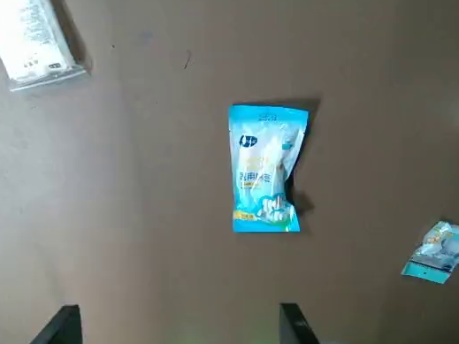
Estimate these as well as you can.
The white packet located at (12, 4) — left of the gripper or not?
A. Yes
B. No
A
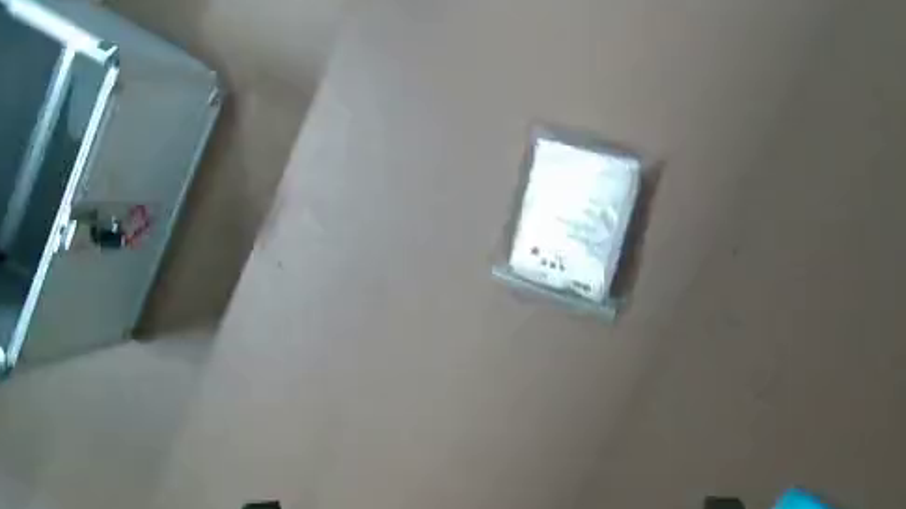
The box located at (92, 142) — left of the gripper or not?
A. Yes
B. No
A
